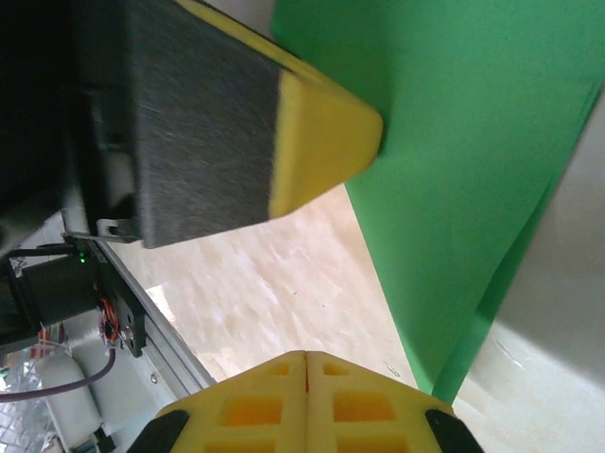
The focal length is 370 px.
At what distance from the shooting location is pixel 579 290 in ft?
0.28

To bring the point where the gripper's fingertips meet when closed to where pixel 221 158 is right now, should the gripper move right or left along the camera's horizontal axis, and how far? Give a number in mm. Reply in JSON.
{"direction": "left", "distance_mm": 19}

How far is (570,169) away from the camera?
0.08 metres

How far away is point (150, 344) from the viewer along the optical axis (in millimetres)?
345

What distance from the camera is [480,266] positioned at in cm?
9.9

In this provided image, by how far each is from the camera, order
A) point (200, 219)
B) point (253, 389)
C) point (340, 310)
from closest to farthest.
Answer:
point (253, 389) → point (200, 219) → point (340, 310)

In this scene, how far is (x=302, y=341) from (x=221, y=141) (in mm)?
111

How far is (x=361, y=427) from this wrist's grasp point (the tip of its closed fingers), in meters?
0.04

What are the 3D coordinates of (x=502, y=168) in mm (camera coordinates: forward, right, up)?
(89, 48, 15)

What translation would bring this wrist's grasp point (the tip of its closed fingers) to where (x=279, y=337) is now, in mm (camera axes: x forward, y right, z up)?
(88, -12, -17)

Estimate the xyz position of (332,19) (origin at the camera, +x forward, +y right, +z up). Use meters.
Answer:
(0.111, 0.009, 0.064)

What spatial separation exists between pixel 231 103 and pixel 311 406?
0.203ft

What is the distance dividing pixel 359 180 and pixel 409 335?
0.175 feet

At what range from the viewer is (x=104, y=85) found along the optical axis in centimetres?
8.3

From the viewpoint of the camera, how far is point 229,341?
8.74 inches

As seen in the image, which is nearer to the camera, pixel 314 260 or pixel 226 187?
pixel 226 187

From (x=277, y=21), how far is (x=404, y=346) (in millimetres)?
119

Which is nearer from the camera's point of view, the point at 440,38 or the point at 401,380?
the point at 440,38

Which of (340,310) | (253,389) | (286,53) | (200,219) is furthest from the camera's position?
(340,310)

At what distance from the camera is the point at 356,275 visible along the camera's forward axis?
0.436 feet

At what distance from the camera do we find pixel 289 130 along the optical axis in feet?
0.27

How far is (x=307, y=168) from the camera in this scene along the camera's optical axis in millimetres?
90

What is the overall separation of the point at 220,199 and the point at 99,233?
0.04 metres

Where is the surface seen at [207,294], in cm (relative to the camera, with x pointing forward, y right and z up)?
(22.7, -5.8, -3.9)

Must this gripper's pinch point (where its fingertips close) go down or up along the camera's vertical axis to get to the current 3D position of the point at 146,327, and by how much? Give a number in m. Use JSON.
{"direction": "down", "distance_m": 0.055}

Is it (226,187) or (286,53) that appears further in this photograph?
(286,53)

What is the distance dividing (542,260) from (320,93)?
0.07 metres
